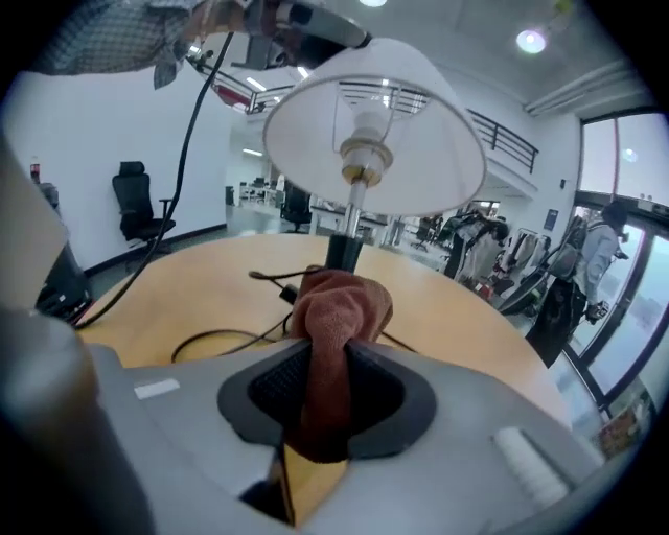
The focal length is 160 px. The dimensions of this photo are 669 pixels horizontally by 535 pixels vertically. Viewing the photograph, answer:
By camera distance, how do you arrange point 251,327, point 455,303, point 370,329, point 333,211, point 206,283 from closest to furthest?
point 370,329 → point 251,327 → point 206,283 → point 455,303 → point 333,211

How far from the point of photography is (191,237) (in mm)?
1874

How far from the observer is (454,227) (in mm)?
1670

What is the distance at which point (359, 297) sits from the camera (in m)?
0.112

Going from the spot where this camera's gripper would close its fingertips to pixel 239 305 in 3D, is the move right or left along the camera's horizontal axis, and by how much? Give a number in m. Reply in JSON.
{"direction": "left", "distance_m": 0.141}

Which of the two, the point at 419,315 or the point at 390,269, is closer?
the point at 419,315

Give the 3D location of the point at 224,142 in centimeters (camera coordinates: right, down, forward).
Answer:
(-170.2, -188.4, 180.7)

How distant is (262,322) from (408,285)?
14.35 inches

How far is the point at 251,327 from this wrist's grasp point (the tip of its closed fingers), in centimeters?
14.2

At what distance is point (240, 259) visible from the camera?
0.352 meters

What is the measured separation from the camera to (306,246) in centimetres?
52.1

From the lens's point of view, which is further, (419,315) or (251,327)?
(419,315)

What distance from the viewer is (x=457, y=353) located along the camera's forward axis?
201mm

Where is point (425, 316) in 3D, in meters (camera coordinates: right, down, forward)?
(0.192, 0.111, 0.288)

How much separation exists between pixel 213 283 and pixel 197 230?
2568 millimetres

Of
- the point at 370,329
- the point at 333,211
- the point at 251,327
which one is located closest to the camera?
the point at 370,329

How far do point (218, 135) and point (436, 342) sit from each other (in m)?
3.135

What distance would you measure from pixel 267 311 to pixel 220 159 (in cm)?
289.8

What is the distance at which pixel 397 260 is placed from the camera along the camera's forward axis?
58.4cm

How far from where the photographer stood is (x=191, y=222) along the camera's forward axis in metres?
1.820

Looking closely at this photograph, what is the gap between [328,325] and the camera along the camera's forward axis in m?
0.096

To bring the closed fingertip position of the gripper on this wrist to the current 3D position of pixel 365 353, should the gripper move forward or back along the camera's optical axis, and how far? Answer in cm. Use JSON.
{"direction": "back", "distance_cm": 2.6}

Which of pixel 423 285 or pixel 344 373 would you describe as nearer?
pixel 344 373

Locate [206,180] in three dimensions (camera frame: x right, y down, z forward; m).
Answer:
(-1.896, -1.238, 1.820)

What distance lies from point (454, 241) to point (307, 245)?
6.823 feet

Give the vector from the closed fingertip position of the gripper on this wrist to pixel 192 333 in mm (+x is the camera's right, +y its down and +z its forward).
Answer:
(-177, 41, 49)

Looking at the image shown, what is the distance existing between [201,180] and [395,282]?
277.6 centimetres
